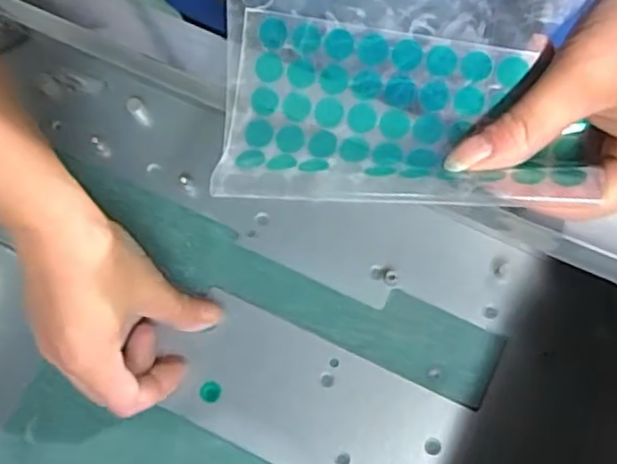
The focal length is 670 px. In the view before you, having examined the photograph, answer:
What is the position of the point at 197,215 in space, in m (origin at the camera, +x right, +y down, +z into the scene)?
(-0.066, -0.010, 0.400)

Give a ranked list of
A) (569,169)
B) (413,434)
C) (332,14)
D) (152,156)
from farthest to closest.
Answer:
1. (152,156)
2. (413,434)
3. (332,14)
4. (569,169)

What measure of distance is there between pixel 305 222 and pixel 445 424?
136 mm

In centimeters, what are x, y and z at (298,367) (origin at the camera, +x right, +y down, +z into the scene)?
(-0.6, 7.5, 37.6)

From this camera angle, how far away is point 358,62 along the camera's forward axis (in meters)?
0.255

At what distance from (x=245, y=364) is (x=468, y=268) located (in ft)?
0.450

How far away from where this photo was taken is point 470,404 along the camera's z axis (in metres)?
0.363

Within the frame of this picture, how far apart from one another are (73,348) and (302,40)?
0.178 m

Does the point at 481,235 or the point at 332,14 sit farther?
the point at 481,235

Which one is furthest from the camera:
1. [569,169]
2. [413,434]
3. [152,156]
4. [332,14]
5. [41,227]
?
[152,156]

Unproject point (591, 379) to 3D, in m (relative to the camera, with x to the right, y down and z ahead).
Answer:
(0.151, 0.079, 0.356)

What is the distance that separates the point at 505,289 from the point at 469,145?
0.159m

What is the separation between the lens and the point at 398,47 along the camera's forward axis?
251mm

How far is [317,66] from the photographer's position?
25.9 cm

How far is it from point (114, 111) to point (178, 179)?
6.3 cm

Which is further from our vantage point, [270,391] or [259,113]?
[270,391]

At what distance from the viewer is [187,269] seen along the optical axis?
1.293 ft

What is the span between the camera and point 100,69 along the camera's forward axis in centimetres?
42.7

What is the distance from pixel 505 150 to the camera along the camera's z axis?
23.7 cm

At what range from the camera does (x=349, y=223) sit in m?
0.389

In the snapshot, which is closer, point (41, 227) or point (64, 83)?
point (41, 227)

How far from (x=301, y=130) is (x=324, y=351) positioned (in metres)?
0.155

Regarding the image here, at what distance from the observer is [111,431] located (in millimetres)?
370
